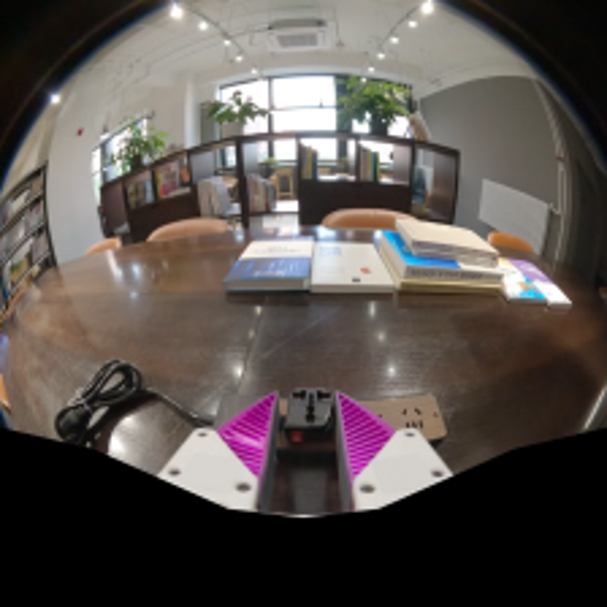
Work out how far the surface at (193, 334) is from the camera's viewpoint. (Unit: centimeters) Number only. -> 34.2
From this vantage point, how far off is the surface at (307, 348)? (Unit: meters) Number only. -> 0.315
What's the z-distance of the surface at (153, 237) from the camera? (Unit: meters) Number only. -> 0.860
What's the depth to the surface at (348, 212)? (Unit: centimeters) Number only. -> 82.1
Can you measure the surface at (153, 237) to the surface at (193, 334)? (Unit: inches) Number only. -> 31.1
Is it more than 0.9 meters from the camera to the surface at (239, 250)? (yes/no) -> No
